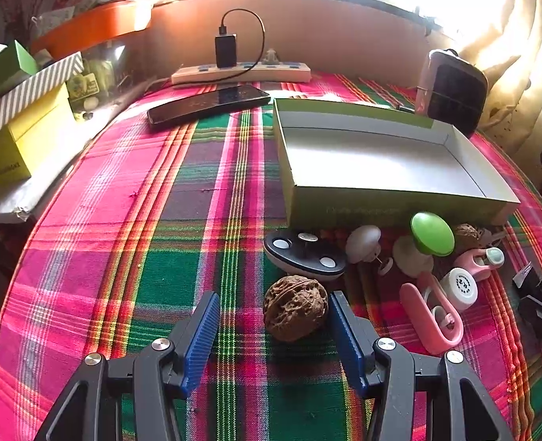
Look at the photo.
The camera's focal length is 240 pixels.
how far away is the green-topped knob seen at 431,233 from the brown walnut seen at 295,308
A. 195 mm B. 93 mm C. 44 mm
B. 93 mm
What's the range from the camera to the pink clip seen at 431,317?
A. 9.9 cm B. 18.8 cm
A. 9.9 cm
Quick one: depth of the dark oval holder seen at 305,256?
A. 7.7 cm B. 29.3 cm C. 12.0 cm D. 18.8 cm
C. 12.0 cm
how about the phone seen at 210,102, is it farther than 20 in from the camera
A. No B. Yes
A. No
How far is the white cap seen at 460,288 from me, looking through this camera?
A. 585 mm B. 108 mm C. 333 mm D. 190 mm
B. 108 mm
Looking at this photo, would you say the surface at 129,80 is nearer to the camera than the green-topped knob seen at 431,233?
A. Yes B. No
B. No
